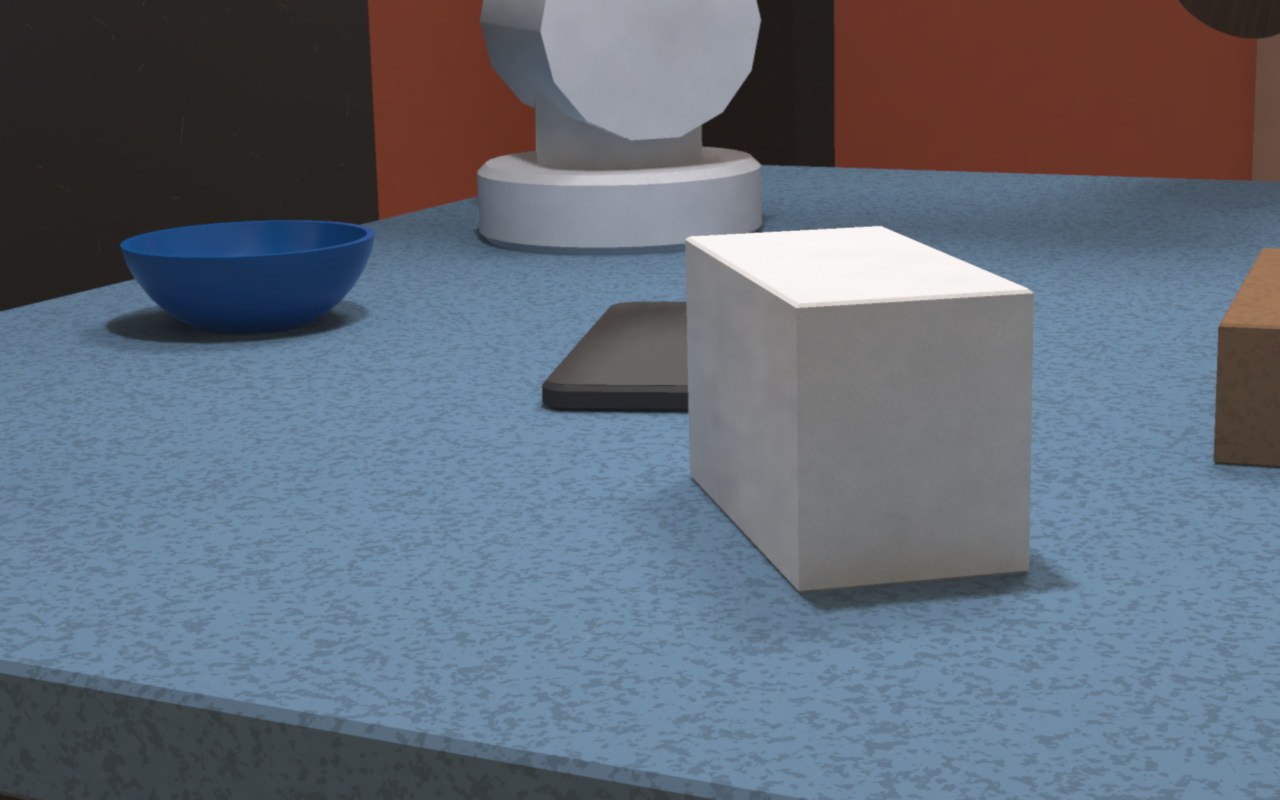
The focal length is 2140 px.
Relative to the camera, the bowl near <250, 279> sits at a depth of seventy-five centimetres.
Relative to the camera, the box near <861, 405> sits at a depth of forty-six centimetres.
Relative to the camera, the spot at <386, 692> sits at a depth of forty-one centimetres.
